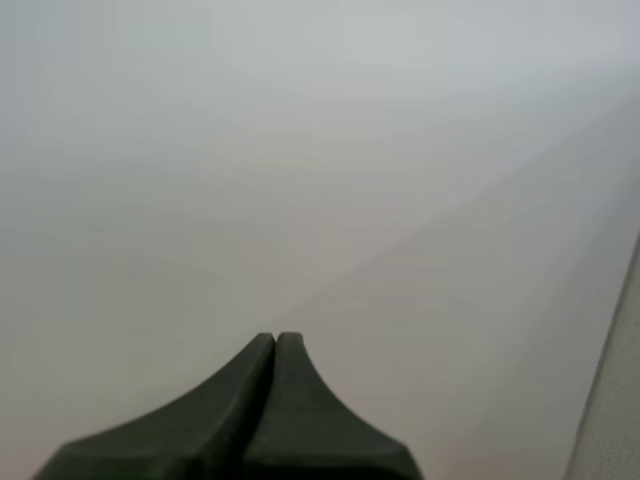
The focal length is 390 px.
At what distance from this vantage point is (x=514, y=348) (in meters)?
0.52

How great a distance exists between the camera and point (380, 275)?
0.48m

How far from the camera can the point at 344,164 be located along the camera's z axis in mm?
441

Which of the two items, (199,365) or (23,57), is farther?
(199,365)

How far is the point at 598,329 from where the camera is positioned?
0.52 meters

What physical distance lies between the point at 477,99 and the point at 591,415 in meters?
0.47

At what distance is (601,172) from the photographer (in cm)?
45.8

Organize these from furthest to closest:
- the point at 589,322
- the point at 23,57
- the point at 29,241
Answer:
the point at 589,322 → the point at 29,241 → the point at 23,57

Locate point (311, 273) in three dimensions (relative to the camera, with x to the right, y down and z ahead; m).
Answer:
(-0.013, 0.036, 0.478)

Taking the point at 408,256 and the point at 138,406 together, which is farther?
the point at 138,406

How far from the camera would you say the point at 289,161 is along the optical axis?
0.44m

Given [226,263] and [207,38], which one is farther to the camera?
[226,263]

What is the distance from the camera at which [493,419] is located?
55.0 centimetres

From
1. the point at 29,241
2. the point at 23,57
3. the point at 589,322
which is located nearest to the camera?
the point at 23,57

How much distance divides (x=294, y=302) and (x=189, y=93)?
269 millimetres

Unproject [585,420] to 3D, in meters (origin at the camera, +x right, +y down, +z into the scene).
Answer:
(0.380, 0.256, 0.555)

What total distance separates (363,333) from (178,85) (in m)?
0.36

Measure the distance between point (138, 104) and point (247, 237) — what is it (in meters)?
0.18

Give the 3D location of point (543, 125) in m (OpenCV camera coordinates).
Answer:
(0.252, -0.135, 0.438)

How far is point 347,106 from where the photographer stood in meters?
0.42

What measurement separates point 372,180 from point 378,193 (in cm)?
1.7

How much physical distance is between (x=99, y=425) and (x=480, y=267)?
0.56 meters

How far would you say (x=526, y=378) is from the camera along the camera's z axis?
53.4 cm
